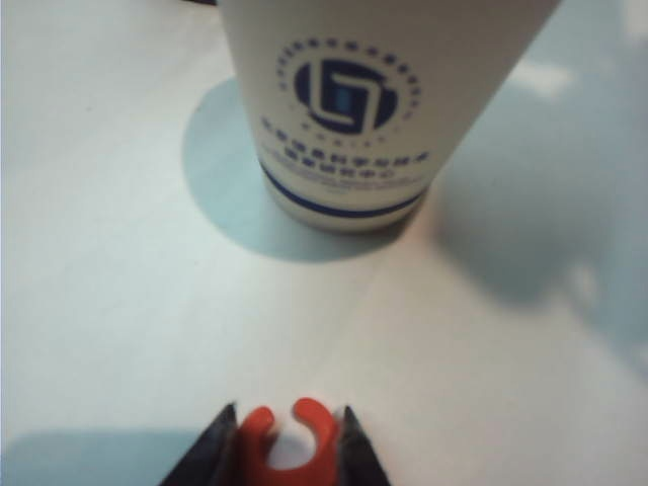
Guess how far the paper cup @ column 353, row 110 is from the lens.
7.8 cm

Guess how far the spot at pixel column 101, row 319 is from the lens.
11.5 cm

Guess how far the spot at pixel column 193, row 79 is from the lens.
15.2 cm

